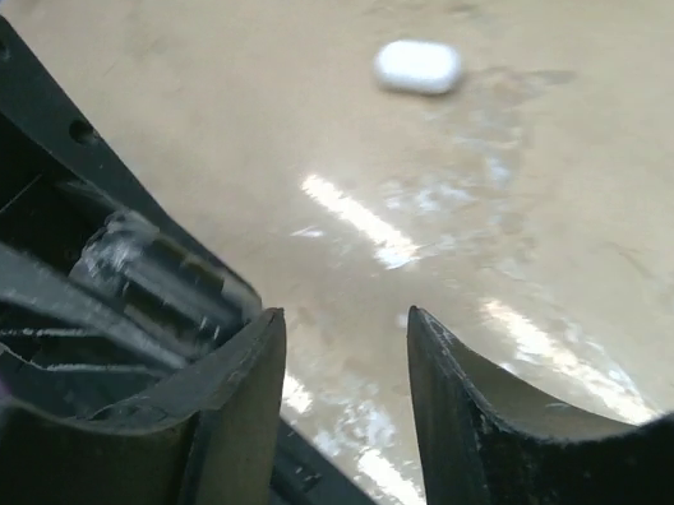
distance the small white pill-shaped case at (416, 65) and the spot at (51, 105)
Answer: Around 29.0 centimeters, point to point.
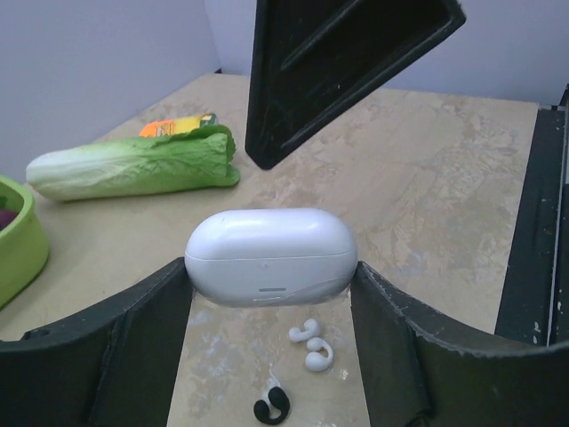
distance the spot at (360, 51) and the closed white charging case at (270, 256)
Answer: Around 7.5 centimeters, point to point.
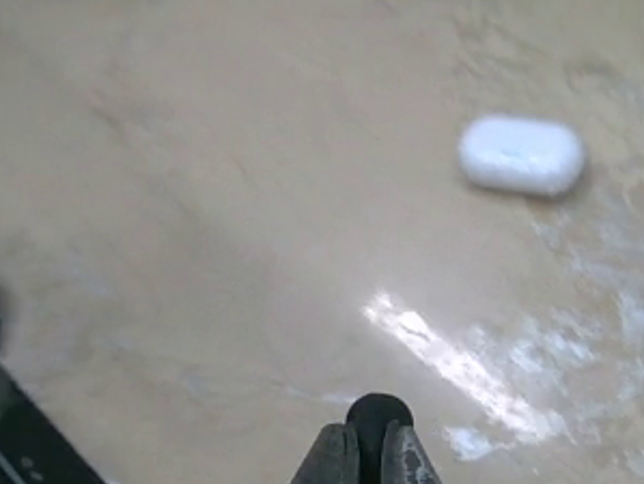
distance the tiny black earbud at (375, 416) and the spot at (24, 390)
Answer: Around 41.0 centimeters, point to point.
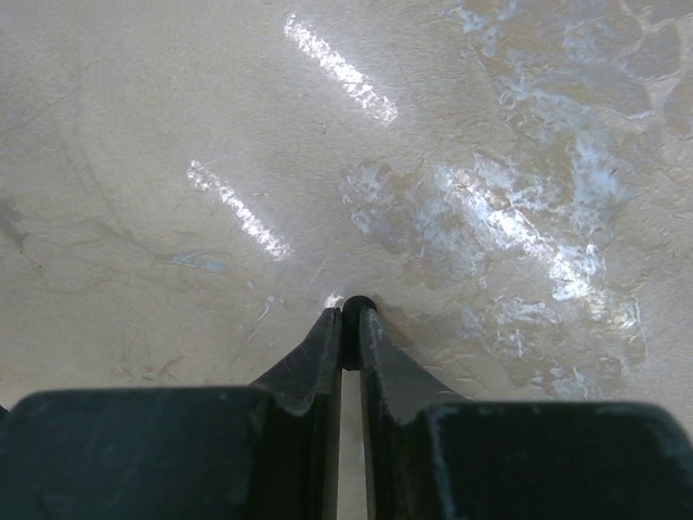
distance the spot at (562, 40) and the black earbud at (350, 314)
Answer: Around 11.9 centimeters, point to point.
